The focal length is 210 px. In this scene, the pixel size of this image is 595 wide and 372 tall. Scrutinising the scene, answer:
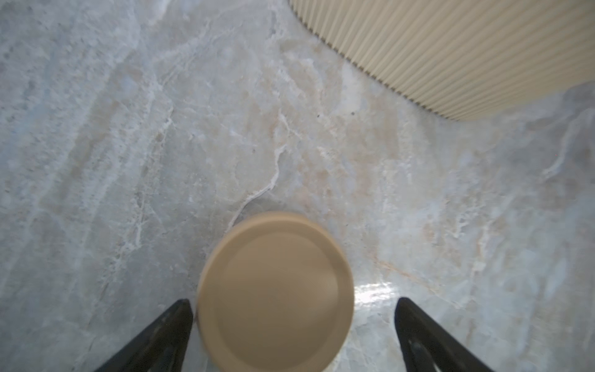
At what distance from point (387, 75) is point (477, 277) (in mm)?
144

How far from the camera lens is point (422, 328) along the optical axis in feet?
0.251

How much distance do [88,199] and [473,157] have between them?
0.808 feet

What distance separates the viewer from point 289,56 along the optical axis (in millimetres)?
136

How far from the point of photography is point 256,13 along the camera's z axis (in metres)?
0.135

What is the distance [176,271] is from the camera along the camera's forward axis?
11.4 centimetres

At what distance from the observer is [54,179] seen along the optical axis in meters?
0.109

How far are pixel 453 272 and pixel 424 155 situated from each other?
7.8 centimetres

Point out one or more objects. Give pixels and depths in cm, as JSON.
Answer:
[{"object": "flat tan lid", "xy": [277, 283], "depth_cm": 9.2}, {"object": "marbled tabletop", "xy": [160, 129], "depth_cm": 12.0}]

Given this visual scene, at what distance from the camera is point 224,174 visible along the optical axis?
12.3cm

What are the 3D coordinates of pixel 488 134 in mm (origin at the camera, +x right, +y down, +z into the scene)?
(147, -39, 156)

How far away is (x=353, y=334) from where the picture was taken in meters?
0.127

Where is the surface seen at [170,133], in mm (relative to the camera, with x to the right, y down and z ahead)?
(-71, -30, 120)

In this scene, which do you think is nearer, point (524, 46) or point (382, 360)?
point (524, 46)

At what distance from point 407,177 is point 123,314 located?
18.4cm

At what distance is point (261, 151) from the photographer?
12.8 centimetres

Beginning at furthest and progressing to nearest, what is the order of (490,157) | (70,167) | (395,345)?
(490,157) > (395,345) > (70,167)

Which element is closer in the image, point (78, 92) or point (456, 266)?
point (78, 92)
